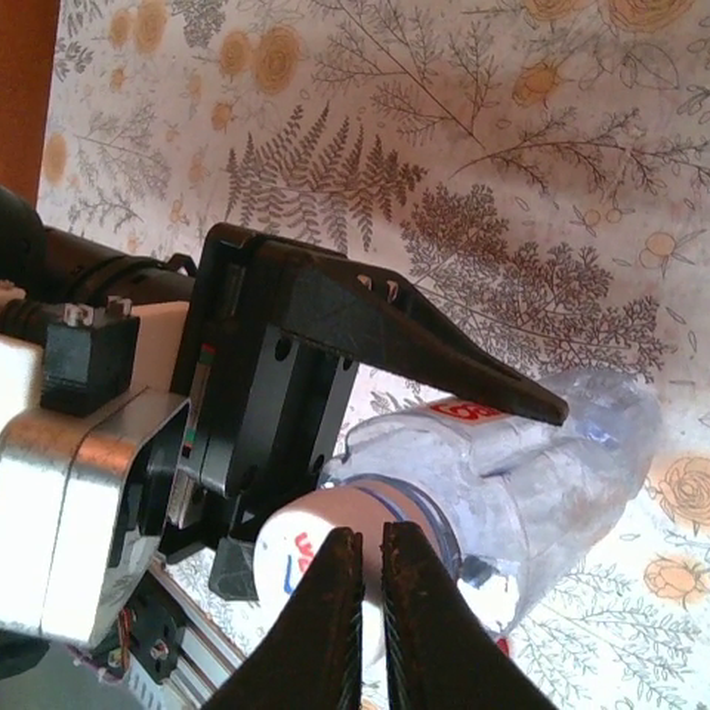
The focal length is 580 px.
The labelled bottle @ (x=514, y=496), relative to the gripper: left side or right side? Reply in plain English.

Horizontally, the labelled bottle @ (x=514, y=496) is offset from the gripper to the right.

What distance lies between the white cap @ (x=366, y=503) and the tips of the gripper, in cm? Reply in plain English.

The white cap @ (x=366, y=503) is located 1.0 cm from the end effector's fingertips.

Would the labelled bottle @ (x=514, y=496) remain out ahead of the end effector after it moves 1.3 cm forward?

yes

